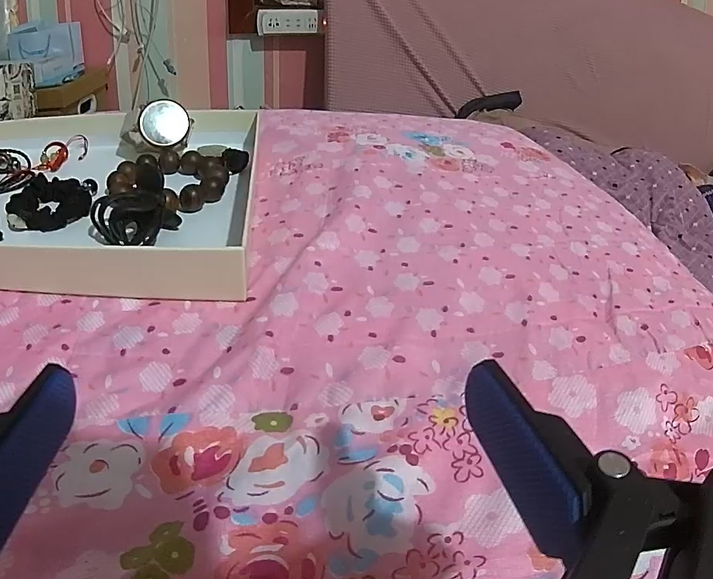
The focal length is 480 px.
[request] What's the range from the camera to the spot at pixel [536, 298]? Use centimetres. Tell me briefly.
[reply] 26.8 centimetres, roughly.
[request] What's the range from the camera to the spot at pixel [460, 212]? Use centimetres. Tell me briefly.
[reply] 34.0 centimetres, roughly.
[request] What's the range from the camera to the spot at pixel [105, 118]? Use centimetres. Tell me briefly.
[reply] 39.1 centimetres, roughly.
[request] What's the range from the camera to the spot at pixel [49, 125]? Use centimetres. Tell me briefly.
[reply] 38.1 centimetres, roughly.
[request] What's the range from the camera to the spot at pixel [645, 107]? Use centimetres. Tell me briefly.
[reply] 114.2 centimetres, roughly.
[request] What's the range from the camera to the spot at pixel [96, 349]? Use centimetres. Tell me briefly.
[reply] 20.7 centimetres, roughly.
